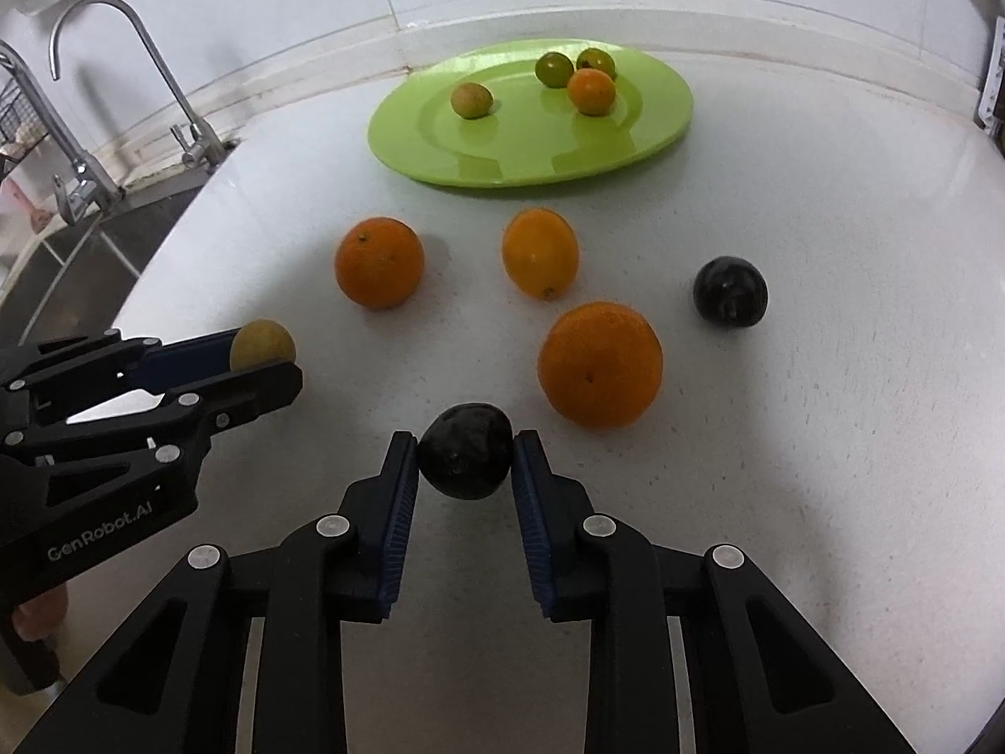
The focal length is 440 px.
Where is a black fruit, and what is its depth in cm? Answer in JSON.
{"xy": [463, 454], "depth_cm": 10.9}
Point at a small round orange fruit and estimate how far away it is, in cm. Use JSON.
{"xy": [601, 355], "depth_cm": 12.1}
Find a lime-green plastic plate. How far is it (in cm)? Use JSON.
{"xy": [534, 138], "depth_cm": 24.6}
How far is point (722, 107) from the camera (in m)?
0.240
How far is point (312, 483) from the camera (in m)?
0.153
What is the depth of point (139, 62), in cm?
37.5
